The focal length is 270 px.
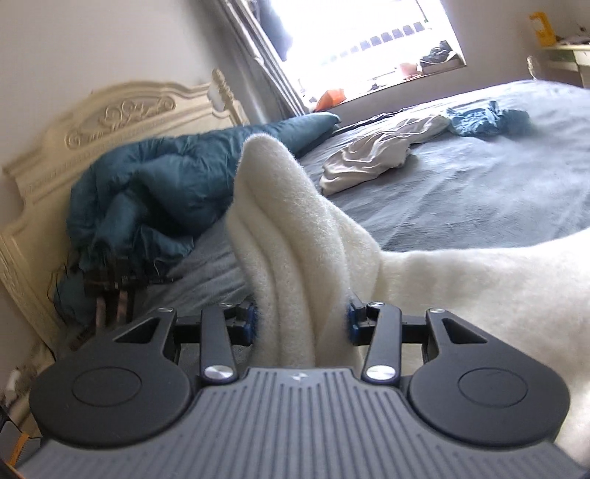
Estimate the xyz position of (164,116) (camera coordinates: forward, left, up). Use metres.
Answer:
(1.367, 0.788, 0.670)

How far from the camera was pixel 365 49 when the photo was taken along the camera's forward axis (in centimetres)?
231.2

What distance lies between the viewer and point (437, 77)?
1.660m

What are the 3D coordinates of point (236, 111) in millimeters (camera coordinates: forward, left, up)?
(1842, 459, 878)

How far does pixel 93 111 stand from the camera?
0.989m

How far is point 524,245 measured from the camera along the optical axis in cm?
23.2

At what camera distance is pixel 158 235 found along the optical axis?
76.8 centimetres

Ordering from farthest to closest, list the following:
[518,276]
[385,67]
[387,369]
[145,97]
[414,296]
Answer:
[385,67], [145,97], [414,296], [518,276], [387,369]

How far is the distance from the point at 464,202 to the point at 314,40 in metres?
2.833

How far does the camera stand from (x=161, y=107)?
53.36 inches

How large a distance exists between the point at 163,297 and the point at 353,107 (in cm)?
204.6

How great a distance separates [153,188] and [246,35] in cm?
181.6

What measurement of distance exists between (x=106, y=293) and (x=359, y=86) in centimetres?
275.7

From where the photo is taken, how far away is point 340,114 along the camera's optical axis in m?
2.145

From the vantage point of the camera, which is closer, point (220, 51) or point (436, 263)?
point (436, 263)

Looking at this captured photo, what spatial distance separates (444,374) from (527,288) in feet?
0.569

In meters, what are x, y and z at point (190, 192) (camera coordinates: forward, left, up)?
(0.843, 0.354, 0.123)

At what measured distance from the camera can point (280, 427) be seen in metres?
0.045

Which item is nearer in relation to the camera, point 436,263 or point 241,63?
point 436,263

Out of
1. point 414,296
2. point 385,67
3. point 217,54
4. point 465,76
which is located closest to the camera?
point 414,296

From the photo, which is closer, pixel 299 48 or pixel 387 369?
pixel 387 369

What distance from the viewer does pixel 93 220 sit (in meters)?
0.807

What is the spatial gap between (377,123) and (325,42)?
183.5cm
